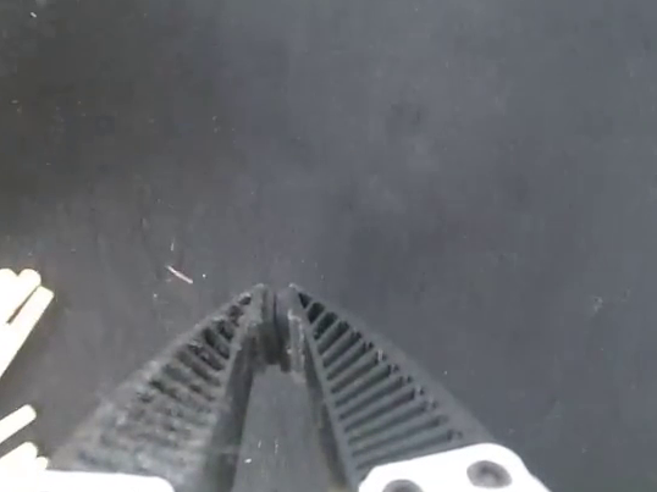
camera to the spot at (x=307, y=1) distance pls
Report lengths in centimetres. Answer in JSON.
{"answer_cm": 18.2}
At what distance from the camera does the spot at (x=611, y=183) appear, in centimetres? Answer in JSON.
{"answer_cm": 19.1}
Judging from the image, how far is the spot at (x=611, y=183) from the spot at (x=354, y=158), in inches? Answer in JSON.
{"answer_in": 3.5}
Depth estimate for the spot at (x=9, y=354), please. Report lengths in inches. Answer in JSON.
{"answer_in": 6.3}
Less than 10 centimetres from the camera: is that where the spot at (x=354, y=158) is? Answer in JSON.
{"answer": false}
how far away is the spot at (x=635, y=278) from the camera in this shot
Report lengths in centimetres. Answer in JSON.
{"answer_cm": 19.0}
